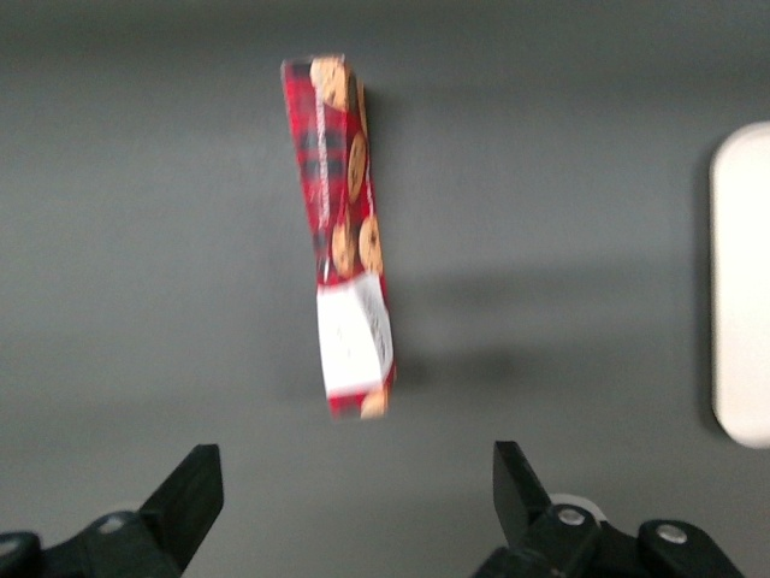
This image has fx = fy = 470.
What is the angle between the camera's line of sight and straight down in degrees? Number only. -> 9
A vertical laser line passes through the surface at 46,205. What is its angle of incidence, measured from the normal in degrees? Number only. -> 0
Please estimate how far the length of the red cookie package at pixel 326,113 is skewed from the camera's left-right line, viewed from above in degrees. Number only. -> 84
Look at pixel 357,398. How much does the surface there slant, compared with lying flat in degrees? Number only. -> 10
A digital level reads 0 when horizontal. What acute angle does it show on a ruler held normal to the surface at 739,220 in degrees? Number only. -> 89
